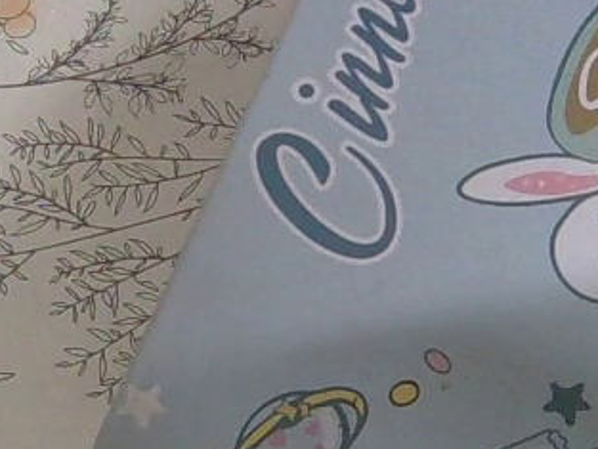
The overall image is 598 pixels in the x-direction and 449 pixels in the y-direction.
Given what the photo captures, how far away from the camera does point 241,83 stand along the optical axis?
0.646 ft

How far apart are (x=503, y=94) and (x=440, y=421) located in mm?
46

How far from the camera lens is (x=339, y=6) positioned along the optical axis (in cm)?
10.9

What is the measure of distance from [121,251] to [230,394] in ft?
0.31

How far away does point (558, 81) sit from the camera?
0.11 metres

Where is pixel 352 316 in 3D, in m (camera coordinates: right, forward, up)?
(0.007, 0.098, -0.012)

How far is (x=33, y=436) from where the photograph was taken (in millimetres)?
168

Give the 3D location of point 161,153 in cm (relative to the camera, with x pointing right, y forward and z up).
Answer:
(-3.5, 19.1, 1.8)

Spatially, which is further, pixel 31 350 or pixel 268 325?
pixel 31 350

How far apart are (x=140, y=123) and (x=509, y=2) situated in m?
0.11

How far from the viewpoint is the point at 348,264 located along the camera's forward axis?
9.9cm

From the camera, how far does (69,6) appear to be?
8.02 inches

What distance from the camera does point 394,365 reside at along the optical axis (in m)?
0.10

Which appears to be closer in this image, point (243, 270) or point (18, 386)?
point (243, 270)

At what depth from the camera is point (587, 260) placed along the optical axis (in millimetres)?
101

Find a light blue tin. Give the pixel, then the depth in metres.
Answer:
(499,304), 0.099 metres

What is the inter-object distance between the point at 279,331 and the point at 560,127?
48 mm

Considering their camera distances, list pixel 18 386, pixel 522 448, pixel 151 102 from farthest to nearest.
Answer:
pixel 151 102
pixel 18 386
pixel 522 448
